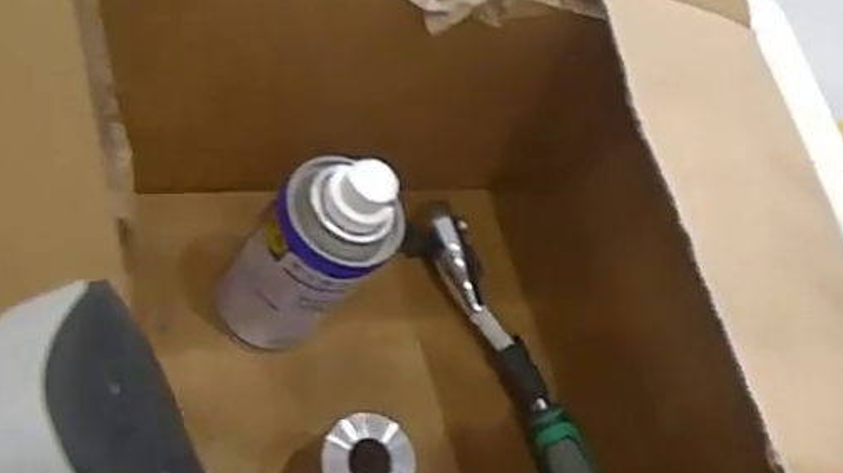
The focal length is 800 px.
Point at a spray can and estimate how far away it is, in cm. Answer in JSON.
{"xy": [330, 229], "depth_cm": 27.3}
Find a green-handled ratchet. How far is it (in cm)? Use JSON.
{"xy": [434, 234], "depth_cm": 39.6}
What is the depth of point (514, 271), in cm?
44.5
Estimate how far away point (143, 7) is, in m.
0.238
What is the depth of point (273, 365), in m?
0.349
